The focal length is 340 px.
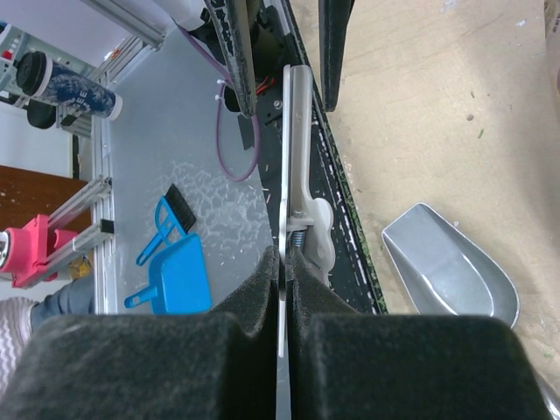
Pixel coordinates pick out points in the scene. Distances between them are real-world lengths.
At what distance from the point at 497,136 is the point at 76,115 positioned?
1.238 meters

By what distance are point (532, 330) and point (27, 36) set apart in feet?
4.281

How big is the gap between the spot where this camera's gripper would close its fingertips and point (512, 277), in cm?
26.6

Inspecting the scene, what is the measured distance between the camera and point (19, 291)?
3.359 feet

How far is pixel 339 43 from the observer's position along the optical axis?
0.418 feet

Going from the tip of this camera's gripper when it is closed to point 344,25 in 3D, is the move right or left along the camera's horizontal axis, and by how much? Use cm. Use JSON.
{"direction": "right", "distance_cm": 2.2}

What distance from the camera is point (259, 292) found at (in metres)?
0.092

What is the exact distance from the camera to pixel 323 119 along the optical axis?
464 mm

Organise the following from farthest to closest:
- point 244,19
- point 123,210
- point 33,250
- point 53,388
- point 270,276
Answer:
point 33,250 → point 123,210 → point 244,19 → point 270,276 → point 53,388

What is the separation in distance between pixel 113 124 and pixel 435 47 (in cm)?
72.4

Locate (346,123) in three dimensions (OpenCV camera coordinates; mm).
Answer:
(79, -117, 442)

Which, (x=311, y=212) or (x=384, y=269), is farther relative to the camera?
(x=384, y=269)

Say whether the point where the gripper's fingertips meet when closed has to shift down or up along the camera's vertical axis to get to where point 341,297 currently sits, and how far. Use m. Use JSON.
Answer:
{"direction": "down", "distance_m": 0.081}

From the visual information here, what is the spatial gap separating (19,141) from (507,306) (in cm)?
328.4

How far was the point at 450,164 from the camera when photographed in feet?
1.179

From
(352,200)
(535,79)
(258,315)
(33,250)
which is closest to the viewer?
(258,315)

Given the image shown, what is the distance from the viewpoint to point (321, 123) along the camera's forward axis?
463mm

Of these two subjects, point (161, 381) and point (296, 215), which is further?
point (296, 215)

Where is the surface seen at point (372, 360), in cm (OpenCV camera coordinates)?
(0.8, 1.4, 3.2)

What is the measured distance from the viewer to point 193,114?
2.062 feet

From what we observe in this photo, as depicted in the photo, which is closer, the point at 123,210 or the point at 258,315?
the point at 258,315

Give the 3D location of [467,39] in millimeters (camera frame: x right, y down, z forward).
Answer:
(198, -190, 369)

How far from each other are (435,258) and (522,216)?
0.282 feet

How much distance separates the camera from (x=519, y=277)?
1.008ft

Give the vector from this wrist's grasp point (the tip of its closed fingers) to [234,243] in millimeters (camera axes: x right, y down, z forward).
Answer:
(-75, 28, 363)

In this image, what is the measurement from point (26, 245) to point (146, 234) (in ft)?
1.441

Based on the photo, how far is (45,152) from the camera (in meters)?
2.742
